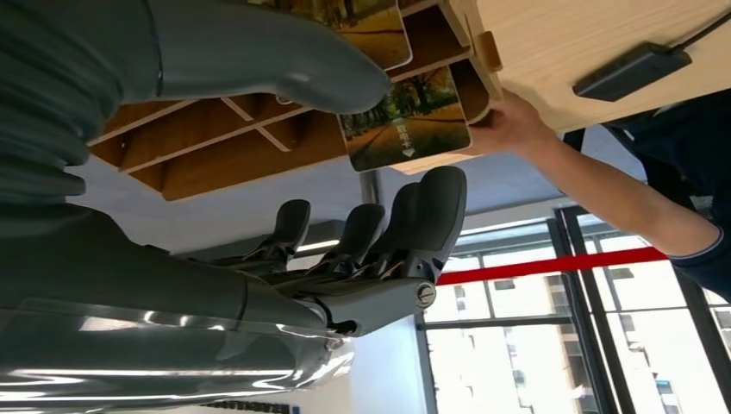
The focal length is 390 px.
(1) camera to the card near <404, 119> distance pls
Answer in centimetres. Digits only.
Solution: 14.8
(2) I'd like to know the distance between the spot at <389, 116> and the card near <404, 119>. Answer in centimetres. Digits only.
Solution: 0.6
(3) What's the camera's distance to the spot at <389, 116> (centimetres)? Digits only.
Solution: 15.0
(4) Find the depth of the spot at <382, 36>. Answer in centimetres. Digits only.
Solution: 11.4
